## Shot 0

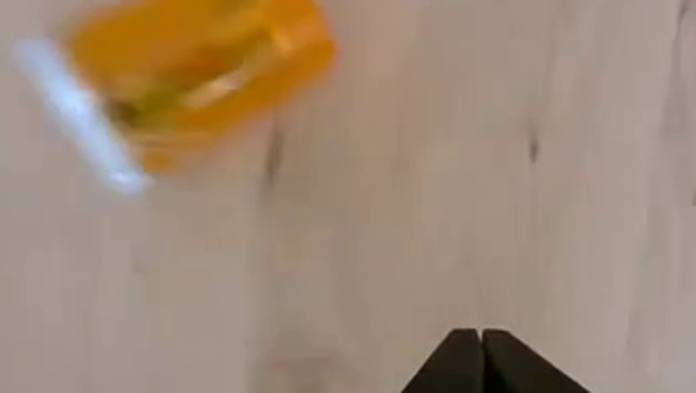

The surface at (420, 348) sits 228 mm from the camera.
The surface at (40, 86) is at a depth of 201 mm.
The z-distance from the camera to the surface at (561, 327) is 237 mm.
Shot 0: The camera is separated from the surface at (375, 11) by 216 mm.
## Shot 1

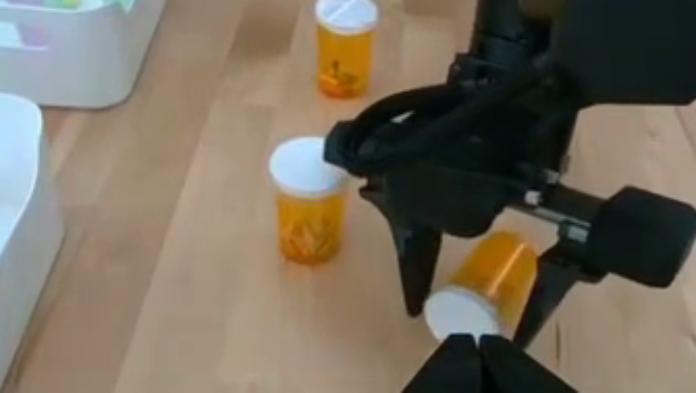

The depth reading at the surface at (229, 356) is 364 mm.
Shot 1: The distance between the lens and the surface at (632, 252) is 278 mm.
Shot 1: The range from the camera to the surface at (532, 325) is 331 mm.
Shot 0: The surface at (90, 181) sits 205 mm from the camera.
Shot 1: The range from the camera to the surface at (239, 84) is 542 mm.
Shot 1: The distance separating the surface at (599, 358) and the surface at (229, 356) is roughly 211 mm.
